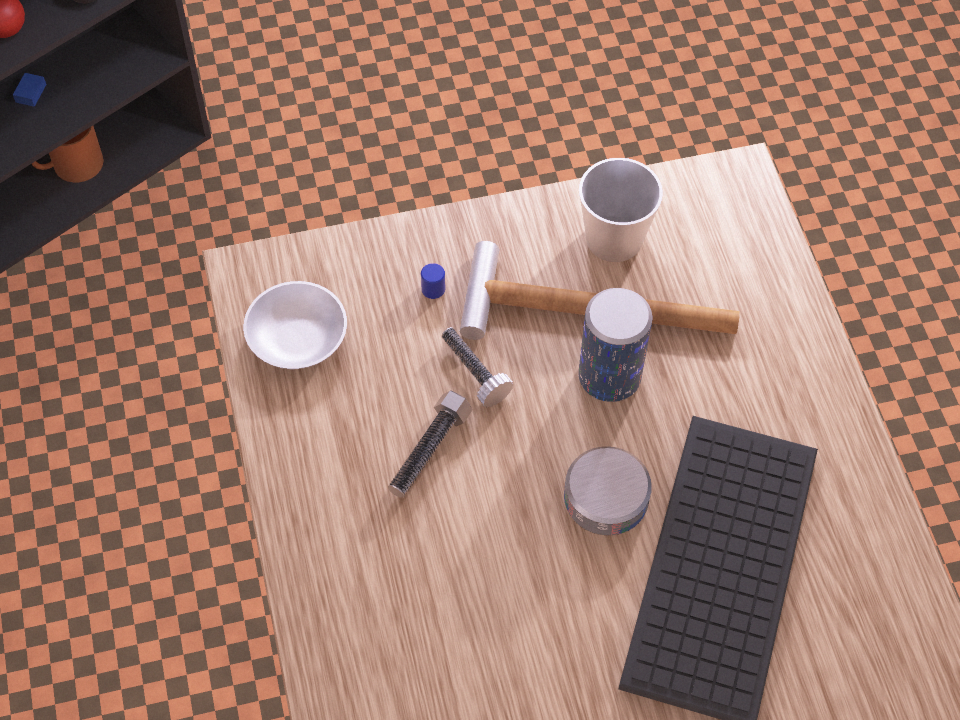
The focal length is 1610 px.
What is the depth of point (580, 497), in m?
1.57
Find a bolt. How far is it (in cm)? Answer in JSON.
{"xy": [446, 417], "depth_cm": 163.2}
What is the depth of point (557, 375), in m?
1.69
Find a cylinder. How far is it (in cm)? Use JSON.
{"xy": [433, 281], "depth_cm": 170.6}
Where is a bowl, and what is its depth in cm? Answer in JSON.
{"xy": [295, 325], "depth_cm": 171.0}
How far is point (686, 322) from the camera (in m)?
1.70
